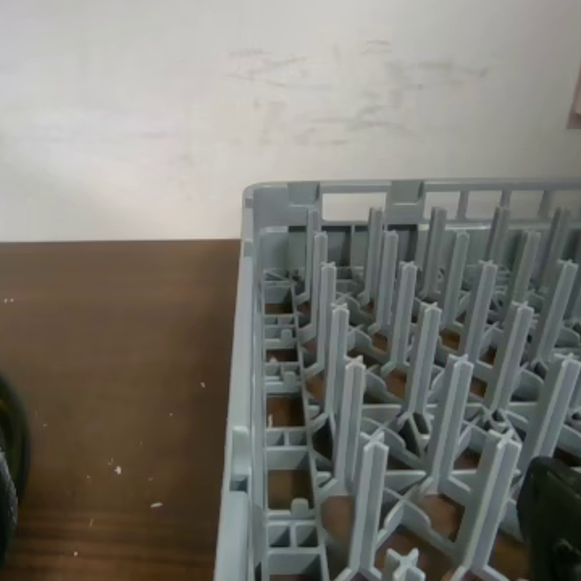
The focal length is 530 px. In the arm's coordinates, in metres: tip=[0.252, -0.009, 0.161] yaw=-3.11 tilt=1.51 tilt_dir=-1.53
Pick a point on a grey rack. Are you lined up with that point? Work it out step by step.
Grey rack: at (418, 360)
Going straight down, the gripper lands: below the picture
Offset right in the picture ~ 0.092 m
Offset up in the picture ~ 0.194 m
Picture right, in the arm's axes = (cos(yaw), sin(yaw)) = (cos(-3.11), sin(-3.11)) = (-1.000, -0.032)
Picture up, in the arm's axes = (-sin(yaw), cos(yaw)) = (0.032, -1.000)
Move = offset right * picture right + offset up * picture up = 0.092 * (-1.000, -0.032) + 0.194 * (0.032, -1.000) = (-0.086, -0.197) m
Goal = tip + move = (0.252, -0.009) + (-0.086, -0.197) = (0.166, -0.206) m
Length of the move = sqrt((-0.086)**2 + (-0.197)**2) = 0.215 m
Lined up (within 0.02 m)? 0.215 >= 0.02, so no
